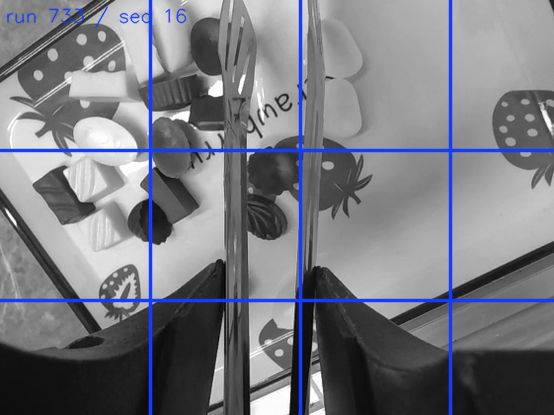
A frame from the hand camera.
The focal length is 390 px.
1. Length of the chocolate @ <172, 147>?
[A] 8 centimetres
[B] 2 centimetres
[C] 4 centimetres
[C]
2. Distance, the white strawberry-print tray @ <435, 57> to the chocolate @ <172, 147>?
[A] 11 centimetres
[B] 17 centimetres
[B]
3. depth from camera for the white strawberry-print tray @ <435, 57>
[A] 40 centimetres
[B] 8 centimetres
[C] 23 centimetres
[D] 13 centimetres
[C]
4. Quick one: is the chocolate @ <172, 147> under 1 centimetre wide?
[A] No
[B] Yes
[A]
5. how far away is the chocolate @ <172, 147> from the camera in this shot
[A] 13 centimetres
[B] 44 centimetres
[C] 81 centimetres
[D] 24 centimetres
[D]
